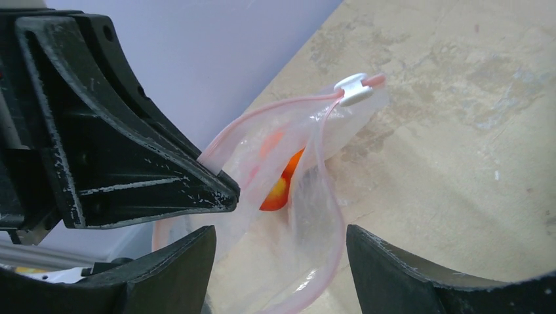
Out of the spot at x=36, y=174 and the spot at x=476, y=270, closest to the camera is the spot at x=36, y=174.
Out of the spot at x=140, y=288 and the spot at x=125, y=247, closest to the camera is the spot at x=140, y=288.
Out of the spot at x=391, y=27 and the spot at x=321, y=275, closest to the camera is the spot at x=321, y=275.
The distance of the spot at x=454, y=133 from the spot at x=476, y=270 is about 14.0 cm.
